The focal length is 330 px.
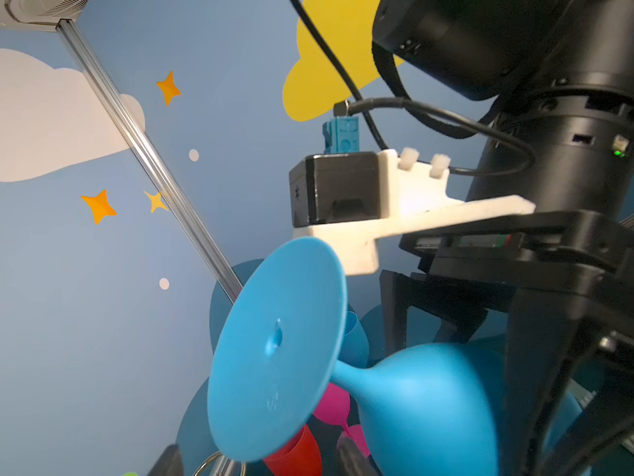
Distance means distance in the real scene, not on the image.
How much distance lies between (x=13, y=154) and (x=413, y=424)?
66.4 centimetres

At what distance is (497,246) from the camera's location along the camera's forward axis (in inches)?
5.63

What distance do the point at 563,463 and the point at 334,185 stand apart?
0.395 ft

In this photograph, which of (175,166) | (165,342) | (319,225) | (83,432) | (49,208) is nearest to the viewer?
(319,225)

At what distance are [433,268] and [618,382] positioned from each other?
2.76 inches

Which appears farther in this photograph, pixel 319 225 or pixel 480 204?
pixel 480 204

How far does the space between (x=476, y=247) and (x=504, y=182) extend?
1.24 inches

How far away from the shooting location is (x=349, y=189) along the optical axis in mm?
122

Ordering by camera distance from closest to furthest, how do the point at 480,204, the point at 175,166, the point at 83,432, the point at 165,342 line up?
the point at 480,204, the point at 83,432, the point at 165,342, the point at 175,166

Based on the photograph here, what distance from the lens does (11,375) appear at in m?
0.365

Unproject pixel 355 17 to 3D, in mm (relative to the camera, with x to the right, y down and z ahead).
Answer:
(53, -323, 571)

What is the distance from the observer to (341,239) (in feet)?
0.397

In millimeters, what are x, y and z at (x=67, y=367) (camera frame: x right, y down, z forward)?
(-385, 185, 429)

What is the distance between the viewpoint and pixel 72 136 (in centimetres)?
57.5

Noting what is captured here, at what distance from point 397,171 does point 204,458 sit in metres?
0.689

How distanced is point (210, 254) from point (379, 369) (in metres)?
0.718

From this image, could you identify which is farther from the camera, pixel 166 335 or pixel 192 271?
pixel 192 271

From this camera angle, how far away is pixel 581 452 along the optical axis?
0.126 meters

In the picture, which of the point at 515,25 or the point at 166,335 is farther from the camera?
the point at 166,335

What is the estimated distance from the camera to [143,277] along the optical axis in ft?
2.002

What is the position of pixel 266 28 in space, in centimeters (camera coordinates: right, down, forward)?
(-9.4, -33.8, 59.6)

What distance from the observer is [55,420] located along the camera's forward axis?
392 mm

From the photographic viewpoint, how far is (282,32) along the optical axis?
0.593 meters
